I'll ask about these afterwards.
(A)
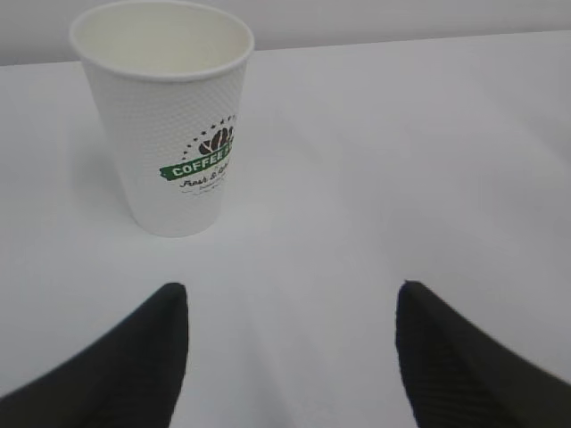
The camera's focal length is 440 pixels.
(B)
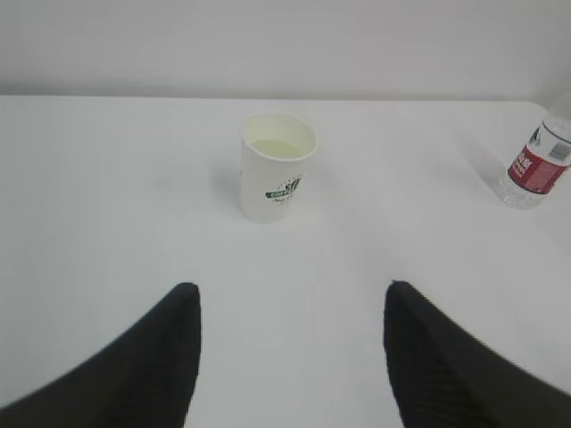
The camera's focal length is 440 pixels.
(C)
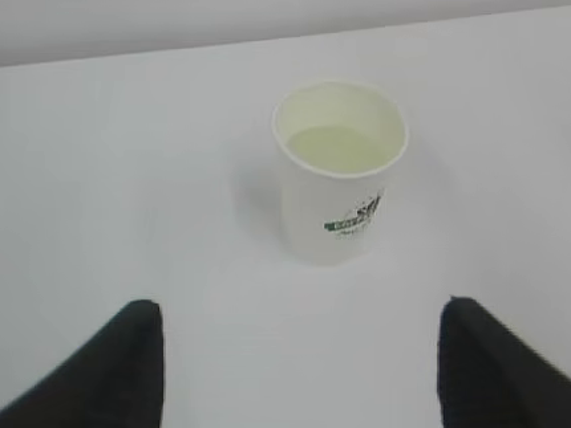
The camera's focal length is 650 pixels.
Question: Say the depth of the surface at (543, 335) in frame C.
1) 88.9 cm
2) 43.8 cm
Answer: 2) 43.8 cm

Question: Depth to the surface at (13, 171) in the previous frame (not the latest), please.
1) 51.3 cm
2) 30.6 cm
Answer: 1) 51.3 cm

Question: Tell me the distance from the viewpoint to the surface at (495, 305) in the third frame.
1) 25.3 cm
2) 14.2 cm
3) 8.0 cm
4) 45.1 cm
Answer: 4) 45.1 cm

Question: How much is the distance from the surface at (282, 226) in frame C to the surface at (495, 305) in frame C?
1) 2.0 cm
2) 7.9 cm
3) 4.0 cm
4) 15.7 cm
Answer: 4) 15.7 cm

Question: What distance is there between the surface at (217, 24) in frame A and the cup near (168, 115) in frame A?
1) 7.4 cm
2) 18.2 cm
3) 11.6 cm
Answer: 1) 7.4 cm

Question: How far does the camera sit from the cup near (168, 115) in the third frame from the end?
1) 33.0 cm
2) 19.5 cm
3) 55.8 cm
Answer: 2) 19.5 cm

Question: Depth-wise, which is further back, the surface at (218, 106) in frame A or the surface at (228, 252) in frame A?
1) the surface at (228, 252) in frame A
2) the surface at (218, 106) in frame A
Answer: 1) the surface at (228, 252) in frame A

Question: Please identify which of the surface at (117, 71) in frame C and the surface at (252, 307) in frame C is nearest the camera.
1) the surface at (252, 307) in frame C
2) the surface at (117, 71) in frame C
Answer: 1) the surface at (252, 307) in frame C

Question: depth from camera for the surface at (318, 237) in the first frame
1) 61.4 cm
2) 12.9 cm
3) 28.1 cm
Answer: 3) 28.1 cm

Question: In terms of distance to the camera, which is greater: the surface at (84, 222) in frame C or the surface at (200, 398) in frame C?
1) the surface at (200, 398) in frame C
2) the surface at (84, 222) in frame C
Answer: 2) the surface at (84, 222) in frame C

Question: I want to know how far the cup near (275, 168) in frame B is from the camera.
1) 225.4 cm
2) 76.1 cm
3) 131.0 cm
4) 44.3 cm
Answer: 4) 44.3 cm

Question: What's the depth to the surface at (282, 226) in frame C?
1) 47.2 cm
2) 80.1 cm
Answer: 1) 47.2 cm

